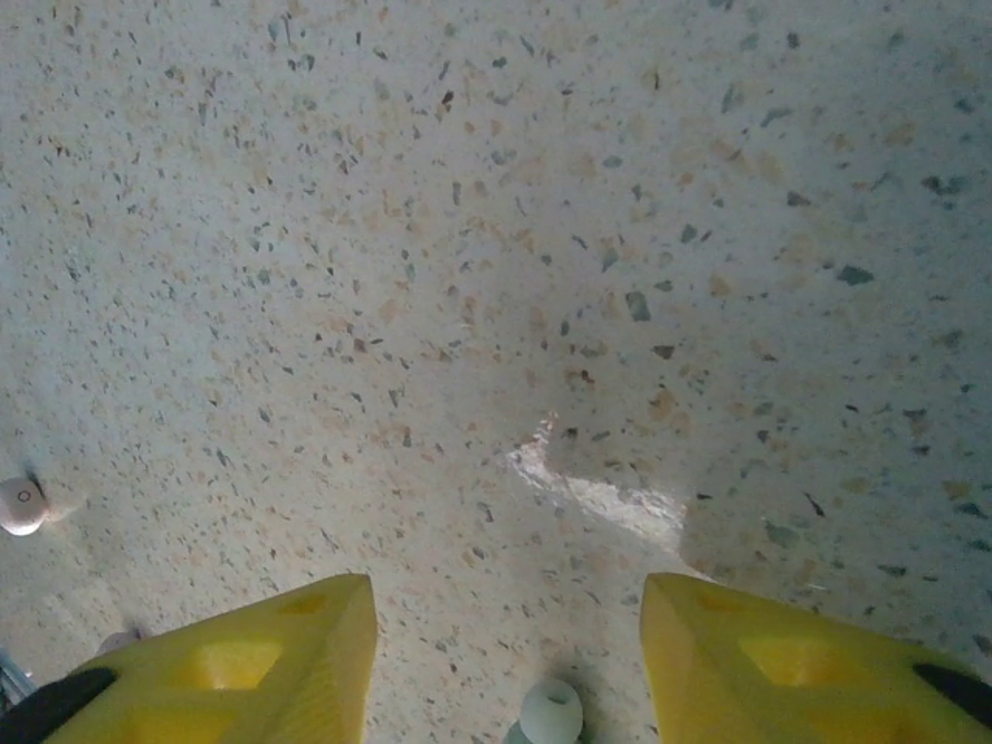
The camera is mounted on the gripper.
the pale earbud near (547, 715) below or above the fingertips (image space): below
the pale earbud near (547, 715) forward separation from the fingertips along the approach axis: 9 millimeters
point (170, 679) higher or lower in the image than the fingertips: lower
